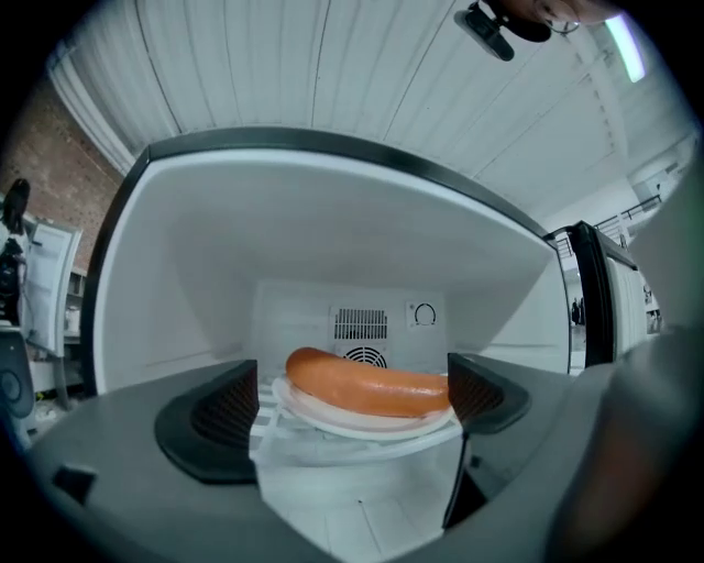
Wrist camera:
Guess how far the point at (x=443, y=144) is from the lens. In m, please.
1.267 m from the camera.

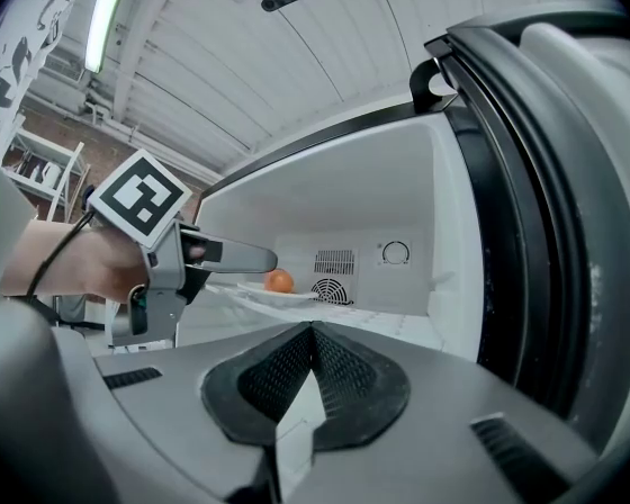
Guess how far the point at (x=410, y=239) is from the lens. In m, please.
0.248 m from the camera.

